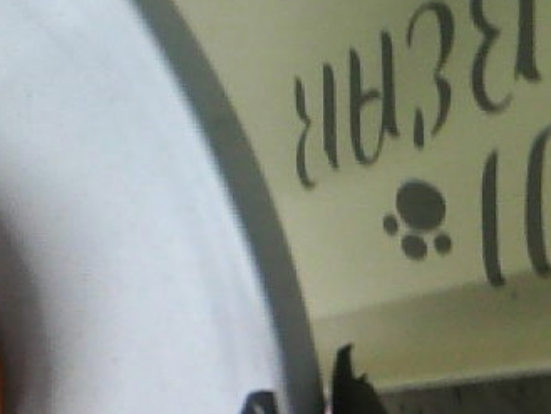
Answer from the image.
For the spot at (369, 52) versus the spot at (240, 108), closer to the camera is the spot at (369, 52).
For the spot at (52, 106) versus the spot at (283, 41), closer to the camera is the spot at (52, 106).
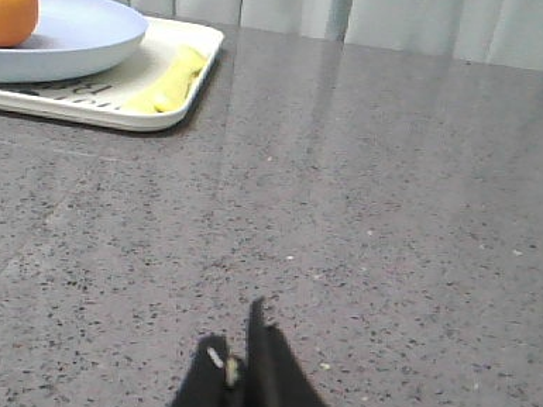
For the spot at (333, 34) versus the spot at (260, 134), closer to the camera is the spot at (260, 134).
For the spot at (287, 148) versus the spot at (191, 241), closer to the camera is the spot at (191, 241).
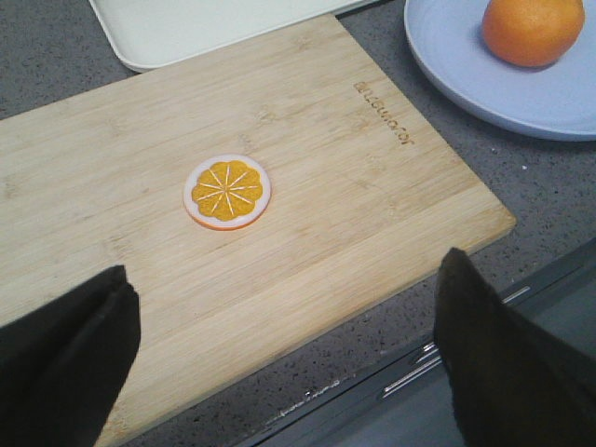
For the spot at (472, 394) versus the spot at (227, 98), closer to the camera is the spot at (472, 394).
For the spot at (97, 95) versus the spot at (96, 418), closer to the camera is the spot at (96, 418).
